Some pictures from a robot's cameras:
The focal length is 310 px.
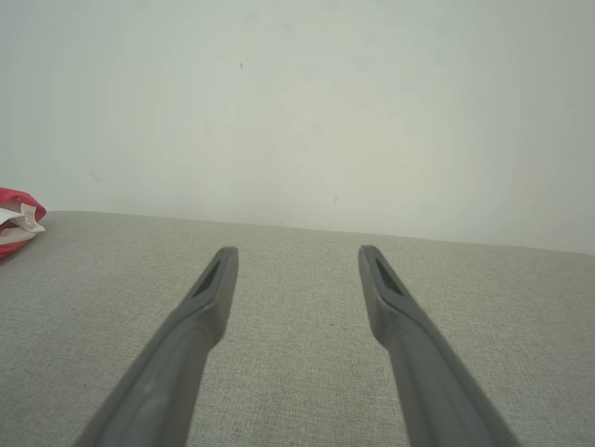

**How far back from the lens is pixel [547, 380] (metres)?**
approx. 0.213 meters

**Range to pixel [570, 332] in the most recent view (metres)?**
approx. 0.256 meters

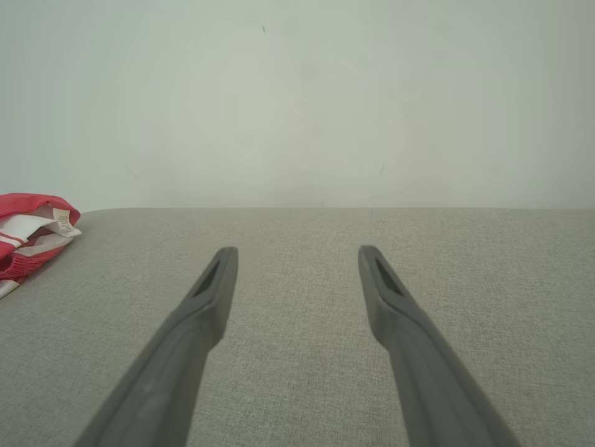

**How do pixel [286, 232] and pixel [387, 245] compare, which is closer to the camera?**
pixel [387, 245]

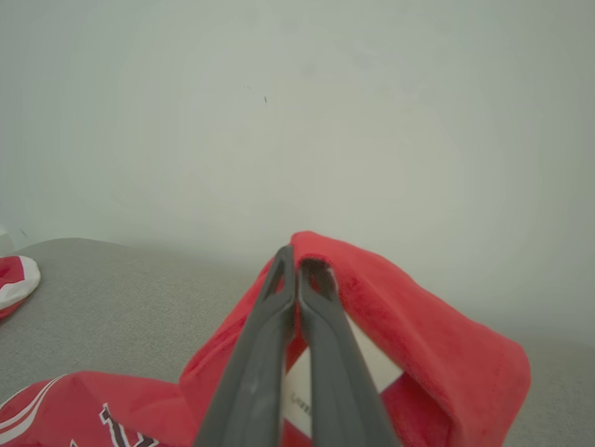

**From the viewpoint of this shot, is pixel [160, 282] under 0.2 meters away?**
no

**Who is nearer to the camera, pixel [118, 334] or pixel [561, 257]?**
pixel [118, 334]

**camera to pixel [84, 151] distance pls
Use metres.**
approx. 0.622 meters

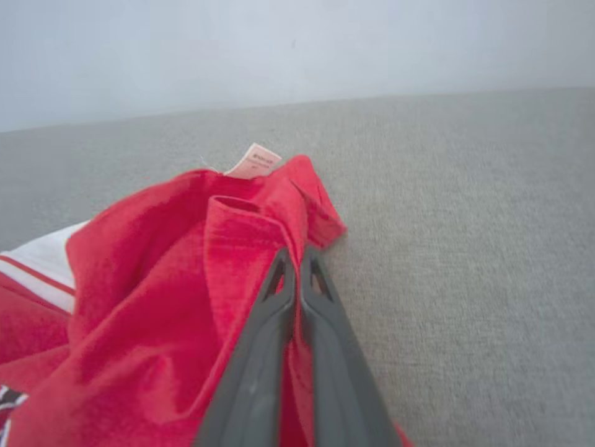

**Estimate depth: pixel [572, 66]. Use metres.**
approx. 0.357 meters

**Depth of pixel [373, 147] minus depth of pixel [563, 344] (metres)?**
approx. 0.093 meters

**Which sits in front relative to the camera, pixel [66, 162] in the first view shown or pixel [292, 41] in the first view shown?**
pixel [292, 41] in the first view shown

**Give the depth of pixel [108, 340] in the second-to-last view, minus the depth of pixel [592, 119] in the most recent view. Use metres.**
0.073 meters

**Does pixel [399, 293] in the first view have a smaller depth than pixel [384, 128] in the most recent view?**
yes

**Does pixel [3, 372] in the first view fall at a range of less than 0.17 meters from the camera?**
no

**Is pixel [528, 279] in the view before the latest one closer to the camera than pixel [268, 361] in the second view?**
no

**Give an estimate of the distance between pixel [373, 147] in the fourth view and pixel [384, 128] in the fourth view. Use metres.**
approx. 0.028 meters

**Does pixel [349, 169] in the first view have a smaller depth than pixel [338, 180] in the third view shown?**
no

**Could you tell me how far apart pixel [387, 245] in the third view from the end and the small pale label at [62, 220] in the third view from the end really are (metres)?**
approx. 0.417 meters

